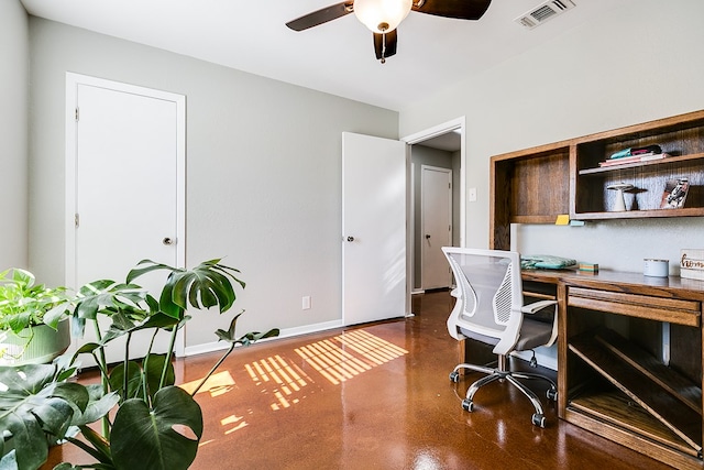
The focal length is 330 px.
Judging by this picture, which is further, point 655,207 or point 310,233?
point 310,233

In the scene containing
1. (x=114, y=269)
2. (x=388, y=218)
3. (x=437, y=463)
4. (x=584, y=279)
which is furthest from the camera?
(x=388, y=218)

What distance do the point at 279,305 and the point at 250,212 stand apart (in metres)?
0.92

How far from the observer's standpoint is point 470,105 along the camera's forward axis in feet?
10.1

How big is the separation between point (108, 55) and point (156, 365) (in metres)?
2.49

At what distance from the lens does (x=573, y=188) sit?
6.76 ft

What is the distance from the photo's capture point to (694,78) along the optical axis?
1808 millimetres

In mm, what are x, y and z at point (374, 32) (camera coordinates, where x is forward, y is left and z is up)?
(1743, -119, 1066)

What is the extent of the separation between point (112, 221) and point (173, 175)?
1.81 feet

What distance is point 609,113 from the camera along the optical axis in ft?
7.06

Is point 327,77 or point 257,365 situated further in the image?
point 327,77

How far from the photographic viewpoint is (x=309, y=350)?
288 cm

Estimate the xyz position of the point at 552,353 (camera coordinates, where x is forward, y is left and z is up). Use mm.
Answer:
(2496, -1514, -896)

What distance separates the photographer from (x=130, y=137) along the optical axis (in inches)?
99.3

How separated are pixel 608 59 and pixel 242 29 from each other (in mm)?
2471

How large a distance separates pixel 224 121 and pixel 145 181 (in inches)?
32.3

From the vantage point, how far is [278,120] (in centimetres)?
316

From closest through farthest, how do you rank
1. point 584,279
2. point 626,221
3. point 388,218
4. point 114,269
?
point 584,279 → point 626,221 → point 114,269 → point 388,218

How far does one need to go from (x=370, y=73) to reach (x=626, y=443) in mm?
3058

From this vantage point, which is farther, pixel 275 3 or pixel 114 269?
pixel 114 269

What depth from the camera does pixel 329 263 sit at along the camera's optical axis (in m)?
3.47

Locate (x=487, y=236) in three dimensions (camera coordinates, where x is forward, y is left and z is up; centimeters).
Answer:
(289, -118, -1)

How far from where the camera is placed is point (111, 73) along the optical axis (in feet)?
8.05
